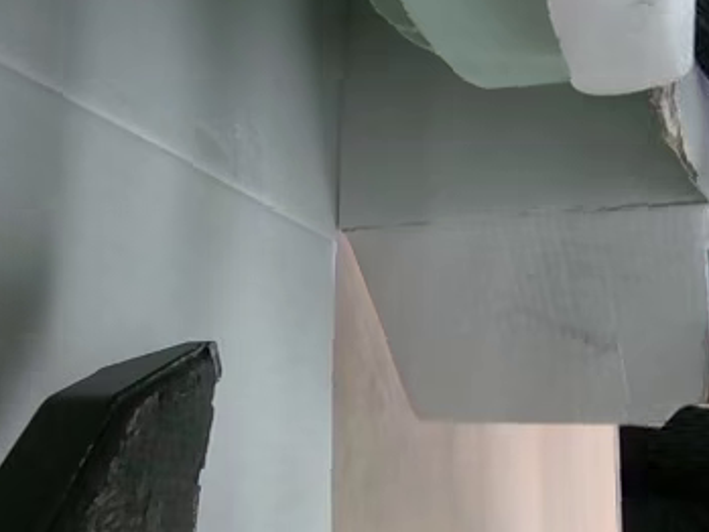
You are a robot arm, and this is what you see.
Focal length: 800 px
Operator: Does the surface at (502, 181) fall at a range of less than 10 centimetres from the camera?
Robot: Nope.
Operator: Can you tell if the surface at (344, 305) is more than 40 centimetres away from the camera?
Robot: Nope.
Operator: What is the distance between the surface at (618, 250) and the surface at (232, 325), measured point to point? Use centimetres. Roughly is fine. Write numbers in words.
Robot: Seven centimetres.
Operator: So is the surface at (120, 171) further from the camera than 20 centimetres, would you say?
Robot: Nope.
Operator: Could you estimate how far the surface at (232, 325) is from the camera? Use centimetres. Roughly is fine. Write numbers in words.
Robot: Fourteen centimetres.
